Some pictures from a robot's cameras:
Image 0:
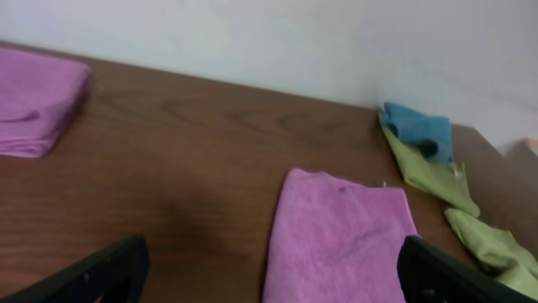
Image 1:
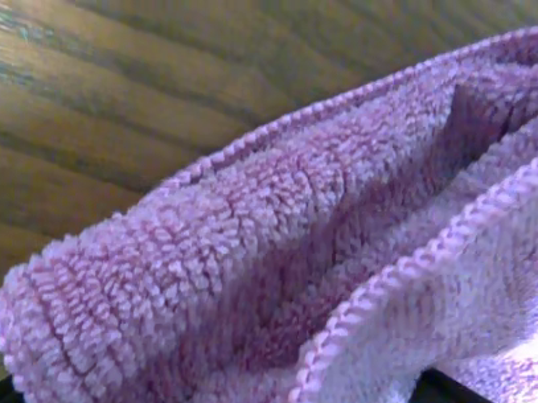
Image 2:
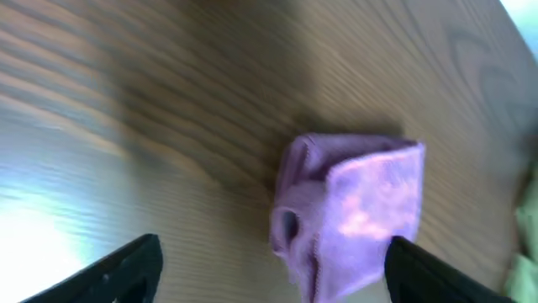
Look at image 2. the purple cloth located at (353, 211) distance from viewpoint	20.3 centimeters.
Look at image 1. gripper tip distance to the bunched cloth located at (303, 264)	3.4 centimeters.
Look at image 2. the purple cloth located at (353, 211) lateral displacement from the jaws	6.2 centimeters right.
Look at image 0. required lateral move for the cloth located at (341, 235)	Right.
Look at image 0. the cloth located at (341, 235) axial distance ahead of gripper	21.8 centimeters.
